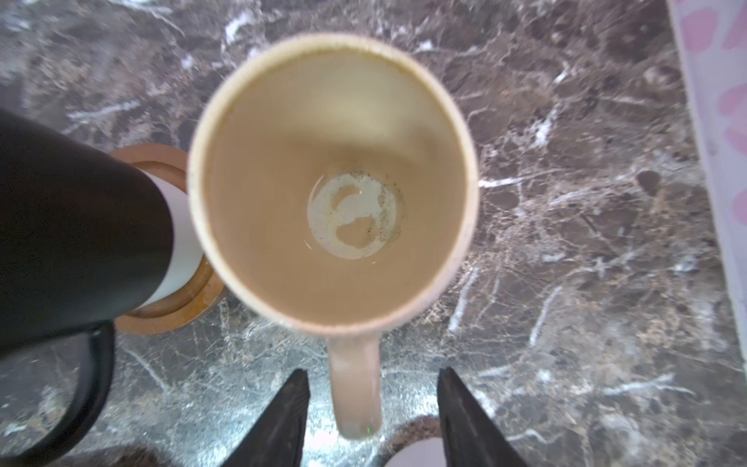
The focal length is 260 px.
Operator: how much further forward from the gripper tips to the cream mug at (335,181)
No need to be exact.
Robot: Approx. 0.09 m
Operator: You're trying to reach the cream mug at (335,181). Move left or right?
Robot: Left
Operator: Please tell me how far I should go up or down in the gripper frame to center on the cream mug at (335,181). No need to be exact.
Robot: 0.04 m up
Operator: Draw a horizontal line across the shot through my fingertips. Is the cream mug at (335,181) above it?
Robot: Yes
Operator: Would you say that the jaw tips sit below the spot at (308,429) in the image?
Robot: No
